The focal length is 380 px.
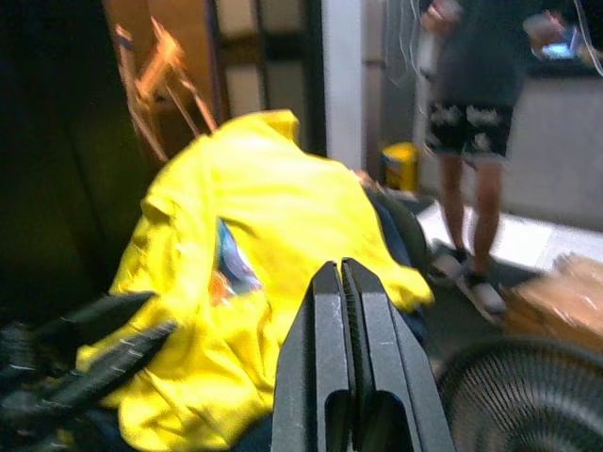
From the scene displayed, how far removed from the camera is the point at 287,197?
1.282 ft

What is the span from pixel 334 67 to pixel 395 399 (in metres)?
1.142

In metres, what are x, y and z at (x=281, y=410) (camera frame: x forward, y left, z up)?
(0.066, 0.004, -0.033)

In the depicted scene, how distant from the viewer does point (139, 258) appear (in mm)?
422

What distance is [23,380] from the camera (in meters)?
0.199

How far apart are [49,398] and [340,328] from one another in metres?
0.191

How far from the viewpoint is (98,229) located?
1.696 ft

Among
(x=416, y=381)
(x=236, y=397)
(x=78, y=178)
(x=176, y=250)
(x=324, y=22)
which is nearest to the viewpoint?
(x=416, y=381)

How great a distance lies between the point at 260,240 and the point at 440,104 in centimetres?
105.5

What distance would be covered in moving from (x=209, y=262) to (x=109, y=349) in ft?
0.399

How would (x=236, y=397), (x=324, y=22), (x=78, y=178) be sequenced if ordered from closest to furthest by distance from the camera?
1. (x=236, y=397)
2. (x=78, y=178)
3. (x=324, y=22)

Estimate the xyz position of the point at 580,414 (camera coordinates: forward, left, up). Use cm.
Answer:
(42.0, -30.9, -21.6)

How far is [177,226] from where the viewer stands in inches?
15.04

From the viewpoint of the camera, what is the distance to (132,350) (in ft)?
0.741

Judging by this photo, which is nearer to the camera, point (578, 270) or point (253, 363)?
point (253, 363)

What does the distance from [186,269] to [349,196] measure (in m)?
0.182

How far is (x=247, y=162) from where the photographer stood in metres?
0.448

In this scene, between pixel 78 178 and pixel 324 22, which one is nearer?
pixel 78 178

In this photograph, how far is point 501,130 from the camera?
112.3 cm

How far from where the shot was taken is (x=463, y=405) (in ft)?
1.616

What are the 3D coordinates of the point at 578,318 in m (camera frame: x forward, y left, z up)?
(0.943, -0.691, -0.247)

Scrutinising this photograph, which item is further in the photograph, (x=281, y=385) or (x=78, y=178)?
(x=78, y=178)

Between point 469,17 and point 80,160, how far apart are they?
1105mm
